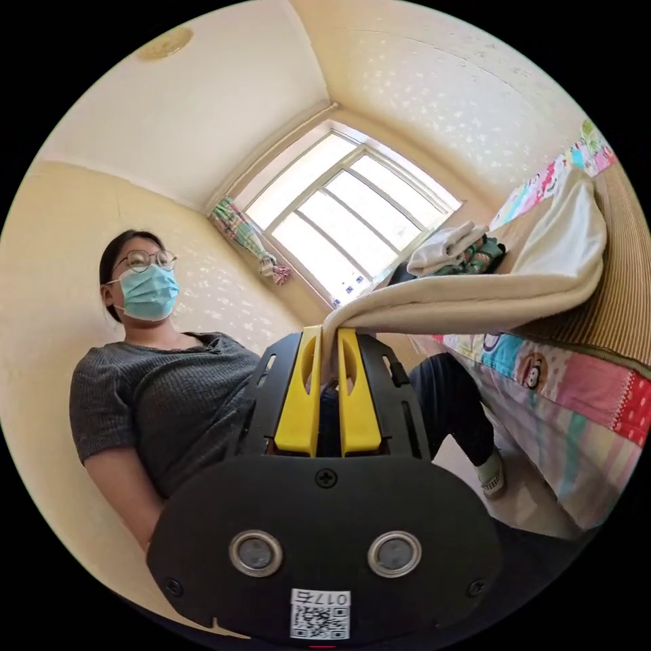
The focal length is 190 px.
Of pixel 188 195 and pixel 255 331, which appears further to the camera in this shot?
pixel 188 195

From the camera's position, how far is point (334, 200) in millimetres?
1948

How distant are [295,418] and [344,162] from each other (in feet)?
9.233

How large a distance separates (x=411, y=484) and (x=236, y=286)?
5.333 ft

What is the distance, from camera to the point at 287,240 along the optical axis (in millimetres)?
2141

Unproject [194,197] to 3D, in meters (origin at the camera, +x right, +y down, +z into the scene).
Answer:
(-1.780, -1.806, 1.789)

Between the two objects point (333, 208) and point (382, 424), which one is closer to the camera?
point (382, 424)

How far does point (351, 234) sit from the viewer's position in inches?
76.10

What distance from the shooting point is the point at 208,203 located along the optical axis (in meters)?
2.029

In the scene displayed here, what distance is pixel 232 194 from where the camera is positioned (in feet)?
6.468

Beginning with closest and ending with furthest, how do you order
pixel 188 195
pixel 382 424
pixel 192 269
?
1. pixel 382 424
2. pixel 192 269
3. pixel 188 195

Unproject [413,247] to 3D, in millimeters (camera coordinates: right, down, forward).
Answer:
(879, -862, 1714)

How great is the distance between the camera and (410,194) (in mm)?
1693

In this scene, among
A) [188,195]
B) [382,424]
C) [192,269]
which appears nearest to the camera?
[382,424]

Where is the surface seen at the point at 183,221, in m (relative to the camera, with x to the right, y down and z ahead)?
(-1.493, -1.154, 1.438)

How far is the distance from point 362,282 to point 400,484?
77.24 inches

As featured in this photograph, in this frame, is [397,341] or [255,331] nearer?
[255,331]

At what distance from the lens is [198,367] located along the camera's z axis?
0.882 feet

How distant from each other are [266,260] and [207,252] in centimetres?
61.5

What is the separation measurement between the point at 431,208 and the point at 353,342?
7.741 ft

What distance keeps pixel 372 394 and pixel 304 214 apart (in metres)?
2.491

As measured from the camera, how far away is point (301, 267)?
206.4 cm

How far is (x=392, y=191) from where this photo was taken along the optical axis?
174.8 centimetres
